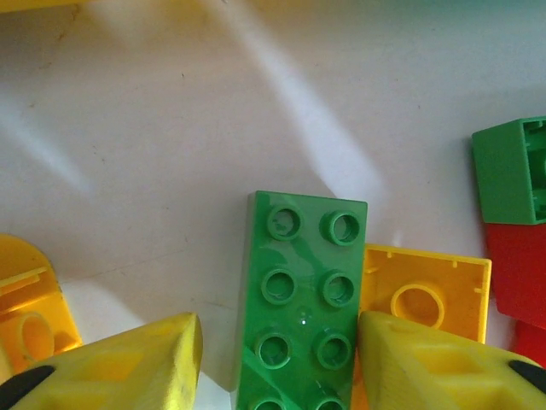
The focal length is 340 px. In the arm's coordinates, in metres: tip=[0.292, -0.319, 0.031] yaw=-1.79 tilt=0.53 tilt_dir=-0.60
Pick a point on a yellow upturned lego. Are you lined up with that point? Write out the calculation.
Yellow upturned lego: at (426, 299)
Going straight down, the gripper lands at: (279, 329)
Error right in the picture ≈ 0.038 m
Error up in the picture ≈ 0.008 m
Picture right, in the arm's axes = (cos(yaw), sin(yaw)) = (cos(-1.79), sin(-1.79)) = (-0.217, -0.976)
Picture up, in the arm's axes = (-sin(yaw), cos(yaw)) = (0.976, -0.217)
Move = error right * picture right + error up * picture up = 0.038 * (-0.217, -0.976) + 0.008 * (0.976, -0.217) = (0.000, -0.039) m
Goal = tip + move = (0.292, -0.319) + (0.000, -0.039) = (0.292, -0.358) m
Distance to move = sqrt(0.000^2 + (-0.039)^2) = 0.039 m
Lined up (within 0.02 m)? 0.039 >= 0.02, so no
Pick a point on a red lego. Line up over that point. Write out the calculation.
Red lego: at (517, 272)
Going straight down, the gripper lands at: (279, 329)
Error right in the picture ≈ 0.077 m
Error up in the picture ≈ 0.012 m
Picture right, in the arm's axes = (cos(yaw), sin(yaw)) = (cos(-1.79), sin(-1.79)) = (-0.217, -0.976)
Picture up, in the arm's axes = (-sin(yaw), cos(yaw)) = (0.976, -0.217)
Move = error right * picture right + error up * picture up = 0.077 * (-0.217, -0.976) + 0.012 * (0.976, -0.217) = (-0.005, -0.078) m
Goal = tip + move = (0.292, -0.319) + (-0.005, -0.078) = (0.287, -0.397) m
Distance to move = sqrt((-0.005)^2 + (-0.078)^2) = 0.078 m
Lined up before the move (within 0.02 m)? 0.078 >= 0.02, so no
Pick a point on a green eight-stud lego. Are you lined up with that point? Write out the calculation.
Green eight-stud lego: at (304, 325)
Going straight down, the gripper lands at: (279, 329)
Error right in the picture ≈ 0.004 m
Error up in the picture ≈ 0.003 m
Picture right, in the arm's axes = (cos(yaw), sin(yaw)) = (cos(-1.79), sin(-1.79)) = (-0.217, -0.976)
Picture up, in the arm's axes = (-sin(yaw), cos(yaw)) = (0.976, -0.217)
Move = error right * picture right + error up * picture up = 0.004 * (-0.217, -0.976) + 0.003 * (0.976, -0.217) = (0.002, -0.005) m
Goal = tip + move = (0.292, -0.319) + (0.002, -0.005) = (0.294, -0.324) m
Distance to move = sqrt(0.002^2 + (-0.005)^2) = 0.005 m
Lined up (within 0.02 m)? 0.005 < 0.02, so yes
